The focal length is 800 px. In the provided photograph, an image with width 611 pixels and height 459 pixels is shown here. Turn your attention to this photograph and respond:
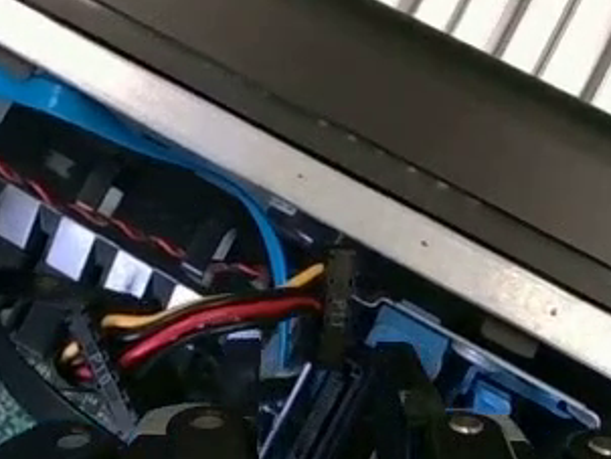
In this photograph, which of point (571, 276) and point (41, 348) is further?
point (41, 348)

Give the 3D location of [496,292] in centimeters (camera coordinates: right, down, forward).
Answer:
(3.7, 1.2, 16.1)

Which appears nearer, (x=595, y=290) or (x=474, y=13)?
(x=595, y=290)

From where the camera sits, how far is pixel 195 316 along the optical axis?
0.15m

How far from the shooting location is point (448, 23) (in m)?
0.34

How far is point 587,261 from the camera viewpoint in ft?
0.52

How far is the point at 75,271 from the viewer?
0.799ft

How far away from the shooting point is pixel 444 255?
0.16 m

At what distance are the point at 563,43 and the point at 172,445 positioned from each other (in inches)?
11.53

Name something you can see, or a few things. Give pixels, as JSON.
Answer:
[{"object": "blue cable", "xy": [37, 89]}, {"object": "disk", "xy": [413, 332]}]

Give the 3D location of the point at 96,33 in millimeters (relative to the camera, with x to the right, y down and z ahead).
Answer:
(-46, -43, 169)

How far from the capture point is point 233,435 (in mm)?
102

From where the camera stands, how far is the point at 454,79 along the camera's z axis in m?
0.16

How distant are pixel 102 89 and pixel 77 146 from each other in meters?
0.08

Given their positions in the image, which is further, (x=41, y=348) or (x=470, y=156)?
(x=41, y=348)

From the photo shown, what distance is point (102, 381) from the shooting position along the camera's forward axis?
0.14 m

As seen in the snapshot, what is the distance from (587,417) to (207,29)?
0.12 meters
